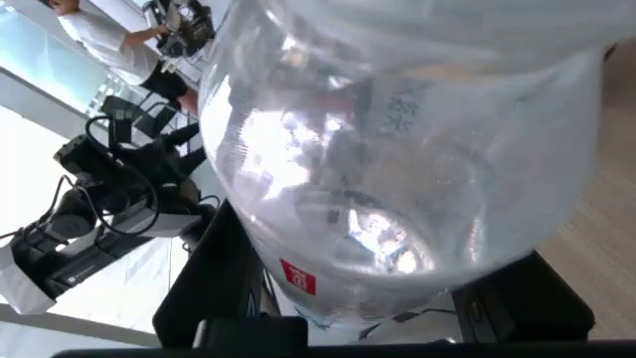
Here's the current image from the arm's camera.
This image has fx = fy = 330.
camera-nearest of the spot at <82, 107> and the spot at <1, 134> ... spot at <1, 134>
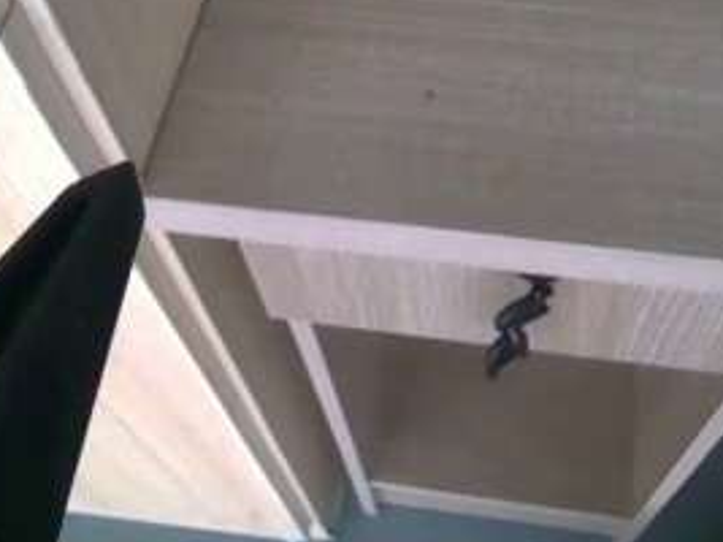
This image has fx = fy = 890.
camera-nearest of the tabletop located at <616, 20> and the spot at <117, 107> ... spot at <117, 107>
